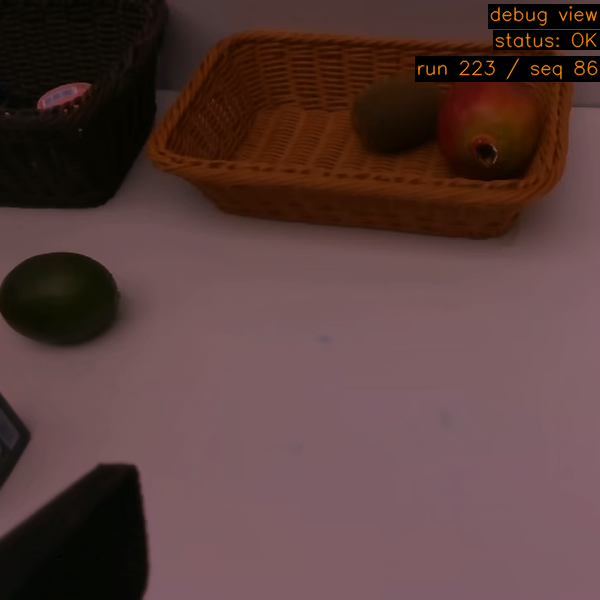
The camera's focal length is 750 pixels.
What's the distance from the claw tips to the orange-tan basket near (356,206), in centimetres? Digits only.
43.9
